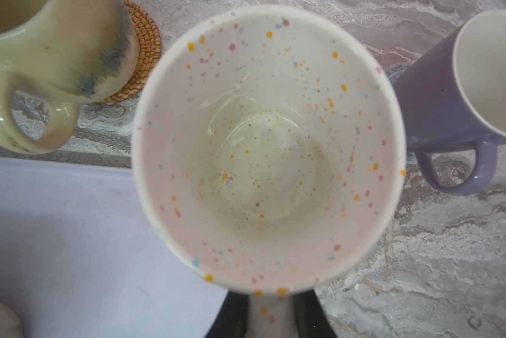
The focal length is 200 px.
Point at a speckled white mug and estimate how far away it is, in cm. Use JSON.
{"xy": [268, 135], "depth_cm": 14.7}
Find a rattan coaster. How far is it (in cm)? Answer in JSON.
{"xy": [147, 31], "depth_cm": 20.7}
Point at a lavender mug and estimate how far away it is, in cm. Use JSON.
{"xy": [493, 56], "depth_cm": 16.4}
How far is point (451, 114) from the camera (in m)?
0.14
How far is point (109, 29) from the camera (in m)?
0.14
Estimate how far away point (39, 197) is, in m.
0.18
